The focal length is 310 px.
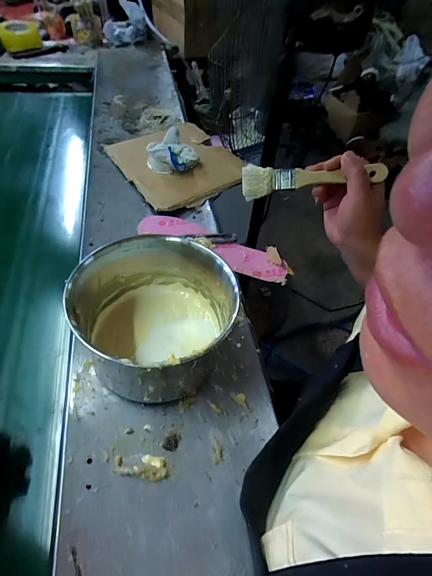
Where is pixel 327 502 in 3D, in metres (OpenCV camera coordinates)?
(0.070, 0.136, 0.198)

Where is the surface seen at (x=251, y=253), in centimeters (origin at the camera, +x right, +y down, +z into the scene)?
(5.8, -5.6, 51.0)

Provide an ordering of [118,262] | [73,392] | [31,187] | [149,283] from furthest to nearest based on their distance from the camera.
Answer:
[31,187] > [149,283] > [118,262] > [73,392]

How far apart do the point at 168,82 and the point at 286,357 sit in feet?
3.40

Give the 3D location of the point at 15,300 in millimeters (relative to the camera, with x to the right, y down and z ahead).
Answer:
(-327, 21, 511)

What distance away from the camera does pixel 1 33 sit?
1159 mm

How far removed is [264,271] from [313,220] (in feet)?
4.67

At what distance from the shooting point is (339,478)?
0.21 m

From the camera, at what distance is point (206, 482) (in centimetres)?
32.0

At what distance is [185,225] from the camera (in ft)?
1.82

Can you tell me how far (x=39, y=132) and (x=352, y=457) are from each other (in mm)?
1134

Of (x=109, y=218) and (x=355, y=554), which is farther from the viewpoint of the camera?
(x=109, y=218)

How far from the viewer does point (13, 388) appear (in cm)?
41.6

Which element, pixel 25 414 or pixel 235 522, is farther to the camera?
pixel 25 414

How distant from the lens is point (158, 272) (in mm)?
422

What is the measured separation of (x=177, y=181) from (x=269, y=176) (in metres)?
0.30

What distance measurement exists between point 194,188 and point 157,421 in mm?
427

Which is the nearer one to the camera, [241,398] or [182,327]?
[241,398]

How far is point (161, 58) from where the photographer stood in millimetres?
1107

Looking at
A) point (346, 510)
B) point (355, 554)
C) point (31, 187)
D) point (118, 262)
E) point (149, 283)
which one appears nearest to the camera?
point (355, 554)

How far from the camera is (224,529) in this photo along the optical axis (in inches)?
11.74

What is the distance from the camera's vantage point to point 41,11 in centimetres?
149.3

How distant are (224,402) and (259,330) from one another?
900mm
